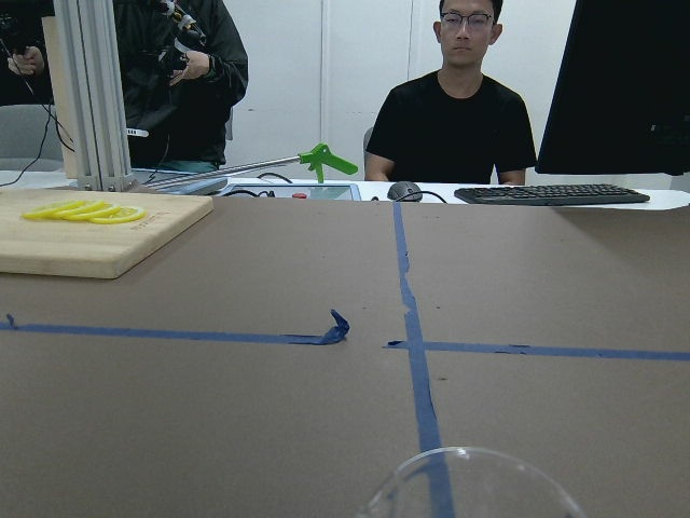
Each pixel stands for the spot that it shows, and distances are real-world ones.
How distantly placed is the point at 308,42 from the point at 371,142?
1020 mm

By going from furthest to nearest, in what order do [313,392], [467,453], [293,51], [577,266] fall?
[293,51] → [577,266] → [313,392] → [467,453]

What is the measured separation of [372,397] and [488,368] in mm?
77

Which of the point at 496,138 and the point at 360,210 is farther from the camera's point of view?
the point at 496,138

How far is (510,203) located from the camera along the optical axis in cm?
111.0

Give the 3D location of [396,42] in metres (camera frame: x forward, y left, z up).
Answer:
(2.384, -0.239, 1.026)

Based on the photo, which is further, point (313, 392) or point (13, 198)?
point (13, 198)

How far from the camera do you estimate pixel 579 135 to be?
72.1 cm

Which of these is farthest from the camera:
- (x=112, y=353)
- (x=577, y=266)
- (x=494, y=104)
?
(x=494, y=104)

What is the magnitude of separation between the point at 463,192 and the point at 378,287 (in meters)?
0.845

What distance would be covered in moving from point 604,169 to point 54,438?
0.778m

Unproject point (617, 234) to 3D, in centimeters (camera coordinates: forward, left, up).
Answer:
(56.7, -30.8, 2.6)

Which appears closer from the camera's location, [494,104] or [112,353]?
[112,353]

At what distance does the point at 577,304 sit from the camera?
383mm

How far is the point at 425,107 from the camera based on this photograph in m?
1.575

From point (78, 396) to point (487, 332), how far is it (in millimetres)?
249

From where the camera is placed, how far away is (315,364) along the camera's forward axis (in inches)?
11.59

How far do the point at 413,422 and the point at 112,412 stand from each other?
149 mm

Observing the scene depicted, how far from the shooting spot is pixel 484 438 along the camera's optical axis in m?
0.237

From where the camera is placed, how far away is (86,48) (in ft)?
2.025

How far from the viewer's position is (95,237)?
455 millimetres

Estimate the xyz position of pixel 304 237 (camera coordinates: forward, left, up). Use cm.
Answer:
(52.7, 4.4, 2.0)

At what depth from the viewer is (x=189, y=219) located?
547 millimetres
